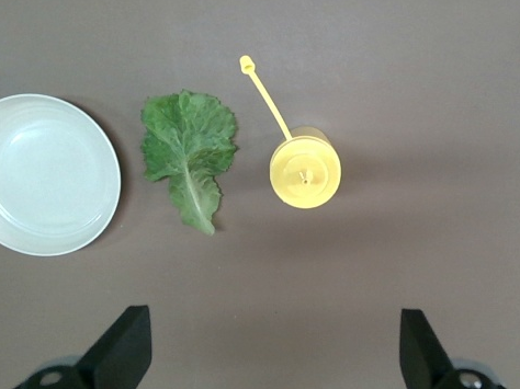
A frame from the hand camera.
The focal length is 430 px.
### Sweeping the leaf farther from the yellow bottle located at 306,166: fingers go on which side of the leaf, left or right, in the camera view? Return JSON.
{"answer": "right"}

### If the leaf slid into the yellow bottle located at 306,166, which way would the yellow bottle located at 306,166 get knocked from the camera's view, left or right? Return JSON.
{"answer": "right"}

